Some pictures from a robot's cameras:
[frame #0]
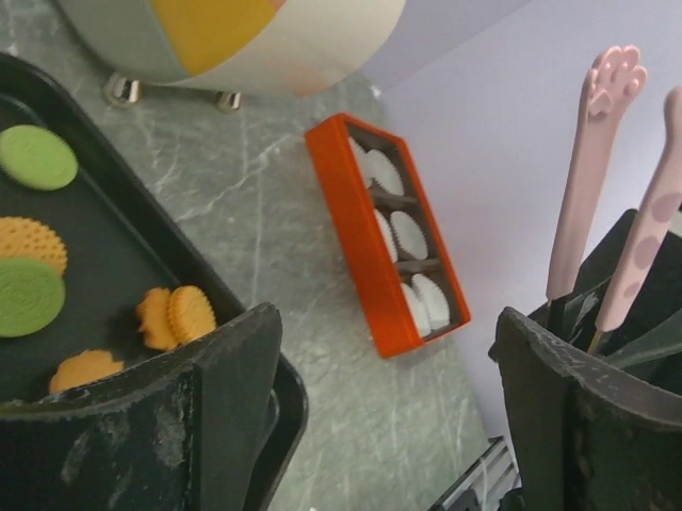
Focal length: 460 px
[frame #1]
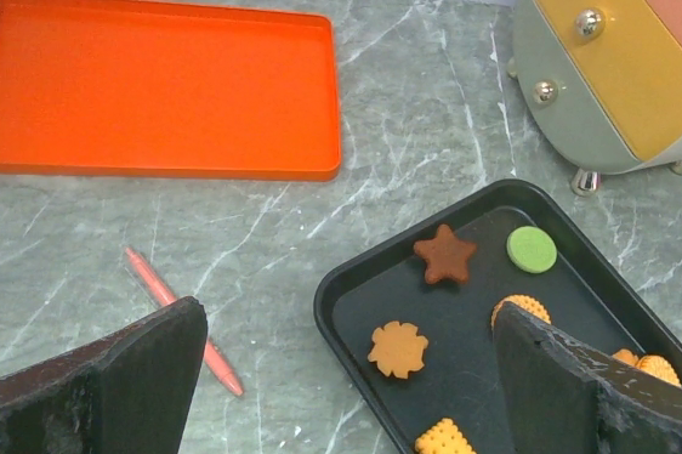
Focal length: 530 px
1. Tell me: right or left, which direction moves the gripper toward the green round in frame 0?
left
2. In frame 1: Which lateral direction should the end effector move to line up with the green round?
right
